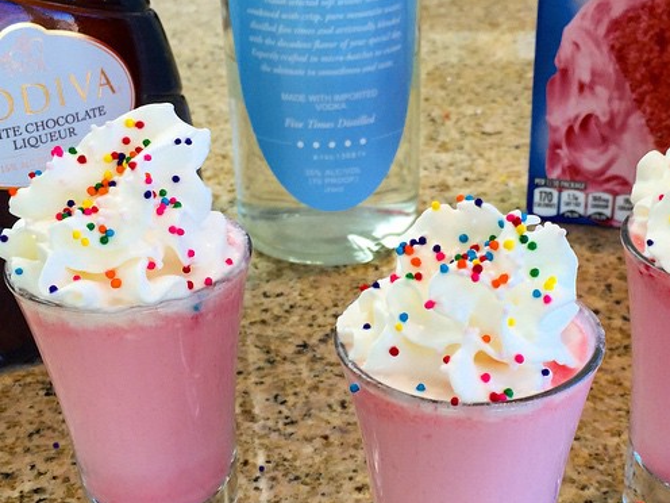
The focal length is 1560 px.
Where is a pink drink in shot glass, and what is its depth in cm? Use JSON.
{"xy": [469, 440], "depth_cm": 31.5}
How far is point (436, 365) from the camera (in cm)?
32.0
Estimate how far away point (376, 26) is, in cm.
49.3
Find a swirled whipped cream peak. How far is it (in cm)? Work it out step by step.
Position in the image: (469, 306)
Endpoints: (347, 352), (574, 265)
Span in the image = sqrt((574 - 347)^2 + (352 - 265)^2) = 243 px
Physical span: about 5.0 cm
Distance = focal length * physical span / span in the image = 1560 * 5.0 / 243 = 32.1 cm
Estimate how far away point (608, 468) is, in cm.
42.3
